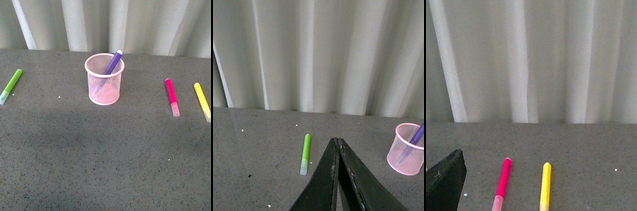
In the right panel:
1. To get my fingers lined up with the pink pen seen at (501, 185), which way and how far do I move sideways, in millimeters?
87 millimeters to the left, roughly.
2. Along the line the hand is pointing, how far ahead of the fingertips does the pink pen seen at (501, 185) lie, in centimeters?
Estimated 24.4 centimeters.
